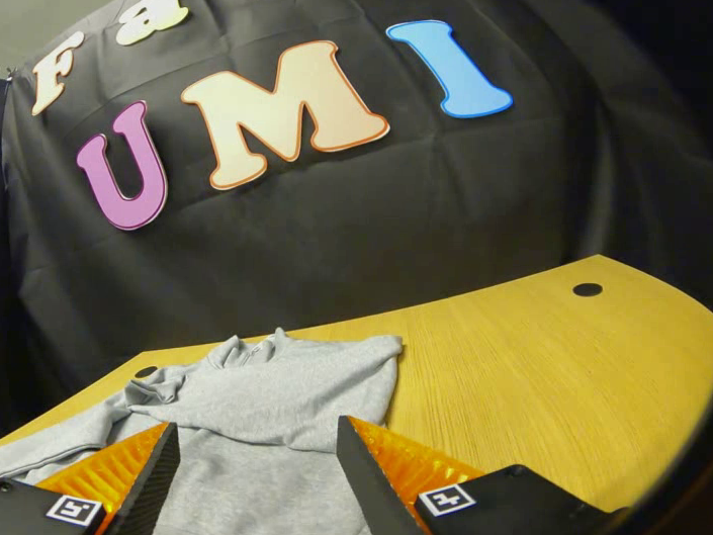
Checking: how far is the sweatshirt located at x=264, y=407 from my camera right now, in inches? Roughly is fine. approximately 14 inches
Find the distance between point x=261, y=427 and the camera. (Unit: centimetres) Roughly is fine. approximately 31 centimetres
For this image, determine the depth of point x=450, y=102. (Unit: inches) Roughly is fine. approximately 22 inches
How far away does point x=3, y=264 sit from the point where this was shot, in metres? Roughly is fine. approximately 0.56 metres
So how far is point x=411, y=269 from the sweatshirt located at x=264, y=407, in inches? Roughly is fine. approximately 16 inches
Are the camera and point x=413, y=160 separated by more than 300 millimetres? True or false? true
